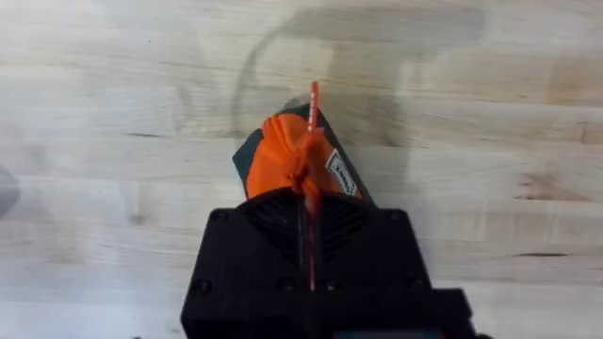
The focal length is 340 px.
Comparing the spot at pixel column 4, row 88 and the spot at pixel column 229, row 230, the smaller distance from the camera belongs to the spot at pixel column 229, row 230.
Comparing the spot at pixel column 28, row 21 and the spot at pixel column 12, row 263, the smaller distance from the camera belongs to the spot at pixel column 28, row 21.
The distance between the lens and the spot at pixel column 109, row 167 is 322 millimeters.
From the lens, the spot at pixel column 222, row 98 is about 308 millimeters away.
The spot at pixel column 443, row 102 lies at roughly 311 millimeters from the camera.
